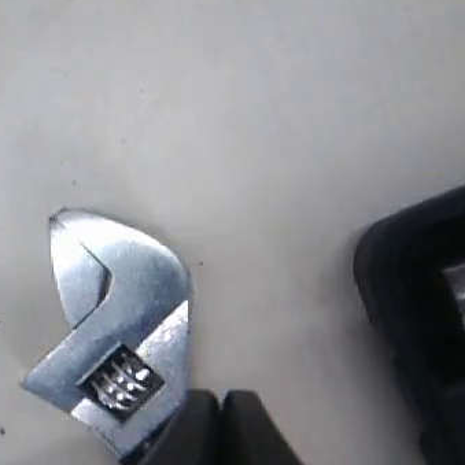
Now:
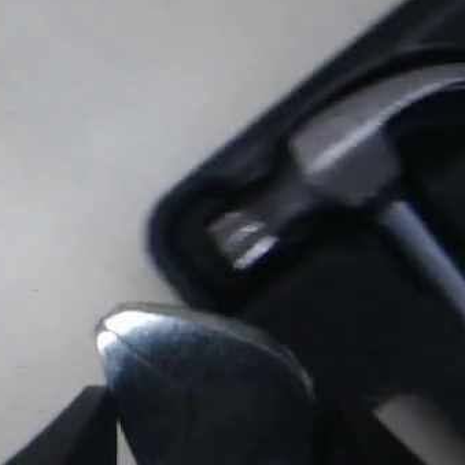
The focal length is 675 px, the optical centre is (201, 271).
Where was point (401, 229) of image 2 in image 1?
out of view
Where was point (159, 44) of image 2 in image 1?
[430, 34]
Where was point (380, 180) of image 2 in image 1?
out of view
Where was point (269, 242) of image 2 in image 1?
out of view
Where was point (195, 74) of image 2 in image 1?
[458, 83]
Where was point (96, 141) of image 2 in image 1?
[320, 122]
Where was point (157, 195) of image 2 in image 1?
[366, 206]
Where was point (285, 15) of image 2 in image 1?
out of view
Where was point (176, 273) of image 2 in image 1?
[390, 310]
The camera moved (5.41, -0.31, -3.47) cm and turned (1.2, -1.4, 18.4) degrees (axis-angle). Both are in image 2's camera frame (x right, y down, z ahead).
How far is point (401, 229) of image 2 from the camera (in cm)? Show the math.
Match in image 1: out of view, so can't triangulate
Estimated depth ≈ 19.4 cm
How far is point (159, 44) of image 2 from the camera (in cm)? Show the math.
Match in image 1: (430, 34)
Lens distortion: small
Without the rotation = (430, 34) rotated by (-1.2, 1.4, -18.4) degrees = (362, -15)
Disparity in x = 362 − 159 = 203 px
Pixels from centre = 362 − 201 = 161 px
Depth = (focal length × move right − pixels from centre × move ahead) / disparity = (675 × 5.41 − 161 × (-3.47)) / 203 = (3651.75 − (-558.67)) / 203 = 4210.42 / 203 = 20.7 cm
